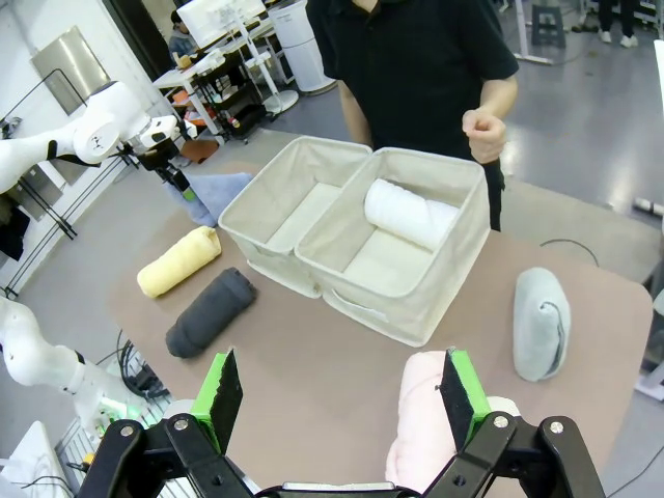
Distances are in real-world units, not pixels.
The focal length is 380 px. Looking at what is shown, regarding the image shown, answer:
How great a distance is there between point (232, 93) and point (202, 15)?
2.351 feet

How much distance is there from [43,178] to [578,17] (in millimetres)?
5953

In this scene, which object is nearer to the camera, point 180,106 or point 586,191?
point 586,191

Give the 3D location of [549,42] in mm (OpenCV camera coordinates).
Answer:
(1986, -1975, 2640)

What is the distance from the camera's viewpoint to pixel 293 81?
135.32 inches

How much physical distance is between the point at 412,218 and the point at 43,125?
4.12 m

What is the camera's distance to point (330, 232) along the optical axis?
0.65 meters

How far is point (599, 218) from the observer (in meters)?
1.55

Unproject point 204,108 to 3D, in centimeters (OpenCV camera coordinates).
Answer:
(-107.6, -127.0, 291.0)

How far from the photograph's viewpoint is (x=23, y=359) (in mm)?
584

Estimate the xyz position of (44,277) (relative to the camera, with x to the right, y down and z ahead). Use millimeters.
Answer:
(-2971, 199, 3100)

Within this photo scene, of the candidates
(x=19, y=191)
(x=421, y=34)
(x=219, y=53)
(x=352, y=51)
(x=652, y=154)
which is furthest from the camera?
(x=19, y=191)

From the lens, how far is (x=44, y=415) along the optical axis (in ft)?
6.45

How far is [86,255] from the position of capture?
9.685 ft

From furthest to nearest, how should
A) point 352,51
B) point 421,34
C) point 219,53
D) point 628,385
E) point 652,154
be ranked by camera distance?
point 219,53, point 652,154, point 352,51, point 421,34, point 628,385

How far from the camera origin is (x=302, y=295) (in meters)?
0.72

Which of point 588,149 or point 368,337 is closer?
point 368,337

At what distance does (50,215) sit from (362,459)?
4230 millimetres

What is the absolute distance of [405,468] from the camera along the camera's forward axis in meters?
0.41

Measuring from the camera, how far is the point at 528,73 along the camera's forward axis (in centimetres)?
243.3

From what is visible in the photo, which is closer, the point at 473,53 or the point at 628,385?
the point at 628,385

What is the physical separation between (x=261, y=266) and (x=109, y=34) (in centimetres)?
408.1

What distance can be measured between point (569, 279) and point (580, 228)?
131.0cm
